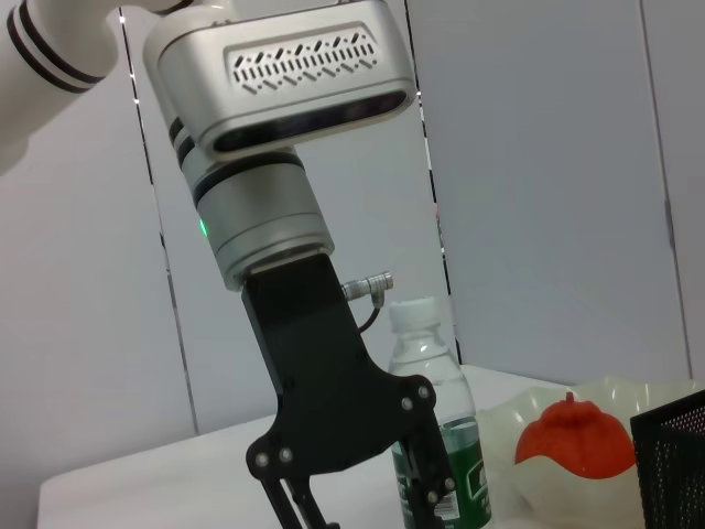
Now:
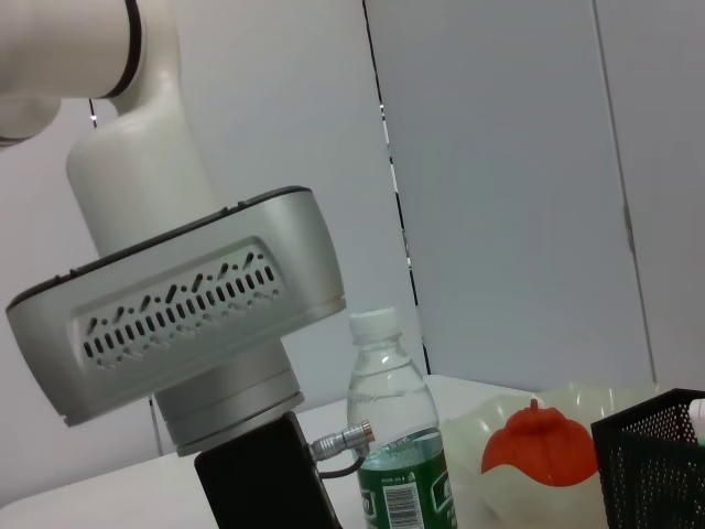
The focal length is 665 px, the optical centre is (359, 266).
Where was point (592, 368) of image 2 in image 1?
[628, 363]
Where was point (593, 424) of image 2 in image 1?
[632, 419]
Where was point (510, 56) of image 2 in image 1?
[552, 46]
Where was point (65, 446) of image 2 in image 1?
[106, 424]
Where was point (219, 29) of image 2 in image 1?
[260, 17]
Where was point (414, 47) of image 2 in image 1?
[454, 36]
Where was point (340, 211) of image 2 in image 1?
[376, 199]
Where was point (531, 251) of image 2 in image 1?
[568, 244]
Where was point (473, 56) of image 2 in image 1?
[514, 45]
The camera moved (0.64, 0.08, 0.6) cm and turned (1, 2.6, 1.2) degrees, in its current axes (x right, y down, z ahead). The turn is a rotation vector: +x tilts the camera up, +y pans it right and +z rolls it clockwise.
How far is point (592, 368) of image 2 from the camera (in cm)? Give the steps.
In image 1: (628, 363)
Lens distortion: small
Without the rotation = (628, 363) rotated by (-1, -2.6, -1.2) degrees = (596, 368)
Disparity in x = 596 - 592 = 4 px, too small to triangulate
Estimated depth: about 73.2 cm
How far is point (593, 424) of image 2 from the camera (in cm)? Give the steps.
In image 1: (632, 419)
Lens distortion: small
Without the rotation = (632, 419) rotated by (-1, -2.6, -1.2) degrees = (602, 423)
Disparity in x = 602 - 593 = 9 px, too small to triangulate
Estimated depth: about 34.4 cm
